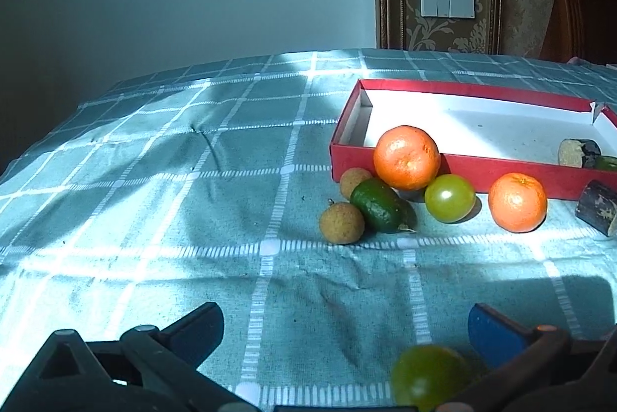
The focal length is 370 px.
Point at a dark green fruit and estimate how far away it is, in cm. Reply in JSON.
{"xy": [382, 208], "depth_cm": 23.8}
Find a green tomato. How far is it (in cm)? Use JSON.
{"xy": [449, 195], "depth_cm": 24.3}
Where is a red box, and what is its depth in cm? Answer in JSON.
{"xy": [501, 129], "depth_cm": 38.0}
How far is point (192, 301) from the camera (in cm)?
20.4
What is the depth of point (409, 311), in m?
0.196
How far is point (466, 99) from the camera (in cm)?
41.5
